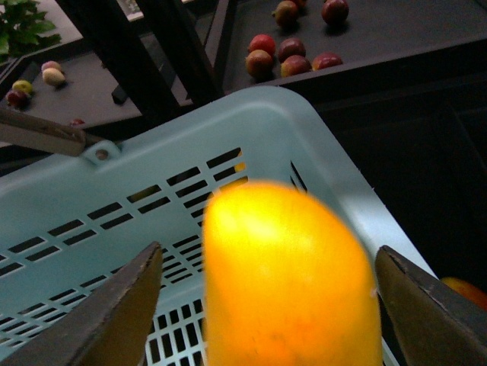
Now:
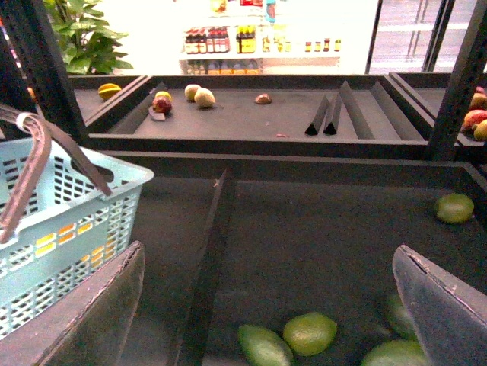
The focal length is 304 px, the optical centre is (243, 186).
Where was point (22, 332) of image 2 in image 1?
on the gripper
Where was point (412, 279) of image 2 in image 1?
on the gripper
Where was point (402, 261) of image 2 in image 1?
on the gripper
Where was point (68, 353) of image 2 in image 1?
on the gripper
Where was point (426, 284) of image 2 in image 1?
on the gripper
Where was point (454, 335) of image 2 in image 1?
on the gripper
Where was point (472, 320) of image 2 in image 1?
on the gripper
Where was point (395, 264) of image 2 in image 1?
on the gripper
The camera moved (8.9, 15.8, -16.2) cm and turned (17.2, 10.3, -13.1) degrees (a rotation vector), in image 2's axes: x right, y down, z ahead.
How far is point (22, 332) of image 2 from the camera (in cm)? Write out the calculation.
In image 1: it moves with the camera, so can't triangulate
Depth ~ 6.2 cm
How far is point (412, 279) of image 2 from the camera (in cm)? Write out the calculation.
In image 1: it moves with the camera, so can't triangulate
Depth ~ 8.9 cm
